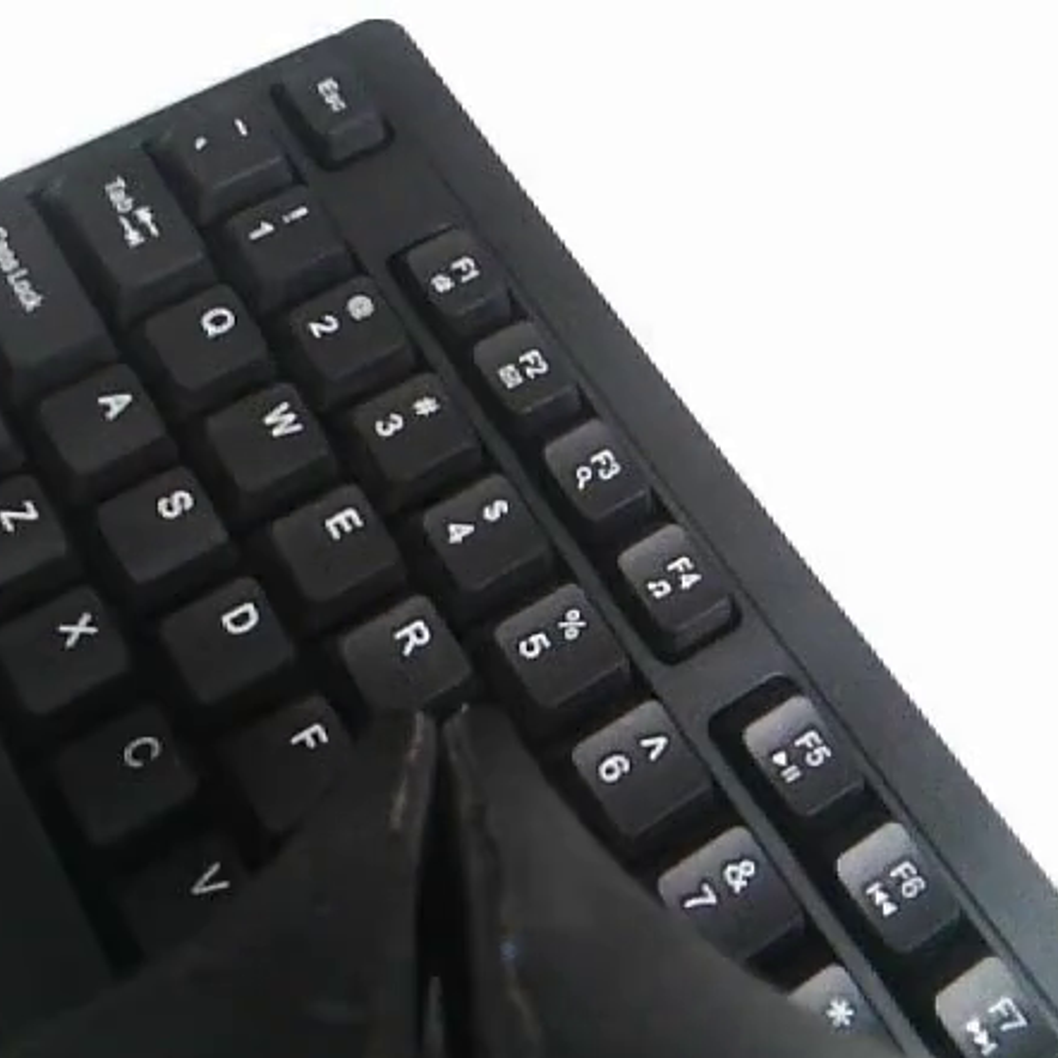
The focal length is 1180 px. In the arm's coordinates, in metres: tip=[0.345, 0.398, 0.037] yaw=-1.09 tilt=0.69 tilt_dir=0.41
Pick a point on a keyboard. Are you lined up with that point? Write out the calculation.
Keyboard: pixel (228, 436)
Spot straight below the gripper: (414, 874)
Error right in the picture ≈ -0.028 m
Error up in the picture ≈ 0.059 m
Picture right, in the arm's axes = (cos(yaw), sin(yaw)) = (cos(-1.09), sin(-1.09)) = (0.462, -0.887)
Picture up, in the arm's axes = (-sin(yaw), cos(yaw)) = (0.887, 0.462)
Move = error right × picture right + error up × picture up = -0.028 × (0.462, -0.887) + 0.059 × (0.887, 0.462) = (0.039, 0.052) m
Goal = tip + move = (0.345, 0.398) + (0.039, 0.052) = (0.384, 0.450) m
Length of the move = √(0.039² + 0.052²) = 0.065 m
Lined up (within 0.02 m)? 0.065 ≥ 0.02, so no
